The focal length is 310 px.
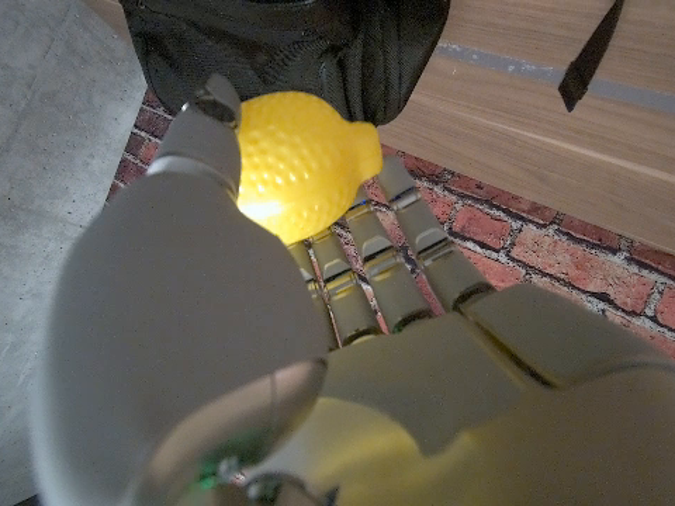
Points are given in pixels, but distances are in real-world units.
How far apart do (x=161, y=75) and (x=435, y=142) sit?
1.336 ft

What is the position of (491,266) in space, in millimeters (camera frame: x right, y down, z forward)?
(257, 21, 539)

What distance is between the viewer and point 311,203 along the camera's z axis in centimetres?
12.6

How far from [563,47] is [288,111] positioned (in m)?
0.295

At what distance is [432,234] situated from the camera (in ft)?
0.404

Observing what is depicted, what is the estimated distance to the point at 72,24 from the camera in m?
0.752

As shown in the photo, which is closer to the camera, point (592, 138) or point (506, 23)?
point (506, 23)

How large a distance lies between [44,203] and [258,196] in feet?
3.494

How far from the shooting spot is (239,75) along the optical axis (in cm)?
32.6

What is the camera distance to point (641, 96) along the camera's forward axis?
0.294 m

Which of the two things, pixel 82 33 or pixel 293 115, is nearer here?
pixel 293 115

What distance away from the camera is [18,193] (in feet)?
2.547

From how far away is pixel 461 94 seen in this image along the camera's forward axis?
15.92 inches

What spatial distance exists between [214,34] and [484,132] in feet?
1.169

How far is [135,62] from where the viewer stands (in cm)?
89.5

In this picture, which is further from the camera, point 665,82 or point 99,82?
point 99,82

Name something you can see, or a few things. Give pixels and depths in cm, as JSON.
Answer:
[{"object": "lemon", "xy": [297, 162], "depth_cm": 11.9}]

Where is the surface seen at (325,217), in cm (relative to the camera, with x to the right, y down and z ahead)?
(-0.5, -1.4, 13.3)
